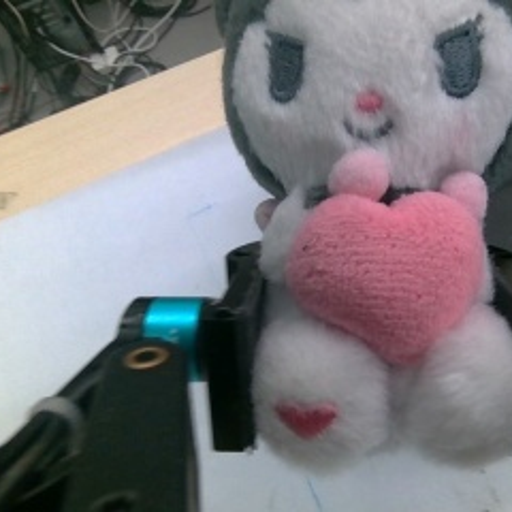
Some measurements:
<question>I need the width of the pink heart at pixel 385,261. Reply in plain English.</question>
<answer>2.3cm, roughly.</answer>
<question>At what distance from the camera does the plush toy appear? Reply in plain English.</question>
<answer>Maybe 6.0cm.</answer>
